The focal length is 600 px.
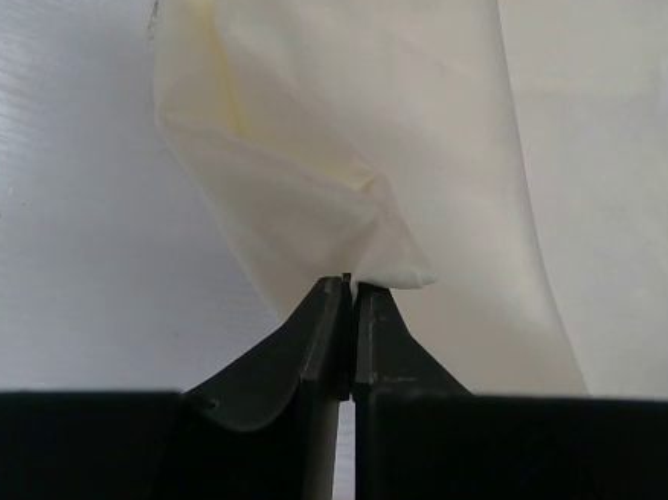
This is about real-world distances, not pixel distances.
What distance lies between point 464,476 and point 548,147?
0.297 metres

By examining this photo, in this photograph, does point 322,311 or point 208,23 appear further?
point 208,23

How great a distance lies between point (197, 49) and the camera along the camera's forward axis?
0.204m

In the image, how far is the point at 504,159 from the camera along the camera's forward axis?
279mm

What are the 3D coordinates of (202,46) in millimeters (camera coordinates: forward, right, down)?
(204, -45, -69)

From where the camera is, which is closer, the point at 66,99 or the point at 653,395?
the point at 66,99

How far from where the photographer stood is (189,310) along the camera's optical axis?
0.246 m

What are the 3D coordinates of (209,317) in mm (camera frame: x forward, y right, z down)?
(250, -50, 28)

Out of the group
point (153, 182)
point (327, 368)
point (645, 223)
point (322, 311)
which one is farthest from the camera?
point (645, 223)

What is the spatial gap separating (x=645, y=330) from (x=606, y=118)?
5.38 inches

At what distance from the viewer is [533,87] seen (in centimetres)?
28.8

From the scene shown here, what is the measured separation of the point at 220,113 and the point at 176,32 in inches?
1.32

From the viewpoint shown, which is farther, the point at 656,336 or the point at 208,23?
the point at 656,336

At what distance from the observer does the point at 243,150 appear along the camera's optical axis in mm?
179

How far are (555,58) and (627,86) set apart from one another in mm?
54

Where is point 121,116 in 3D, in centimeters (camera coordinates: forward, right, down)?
(22.1, -7.7, -4.9)

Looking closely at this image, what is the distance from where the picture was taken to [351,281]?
145mm

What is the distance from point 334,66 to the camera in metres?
0.223

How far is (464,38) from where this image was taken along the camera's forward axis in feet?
0.833

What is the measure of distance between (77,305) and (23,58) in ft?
0.291

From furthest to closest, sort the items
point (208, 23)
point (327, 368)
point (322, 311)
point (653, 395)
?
point (653, 395) → point (208, 23) → point (322, 311) → point (327, 368)

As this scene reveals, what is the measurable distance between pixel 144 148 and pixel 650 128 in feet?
0.899

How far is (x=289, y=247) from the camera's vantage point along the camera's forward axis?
6.77 inches
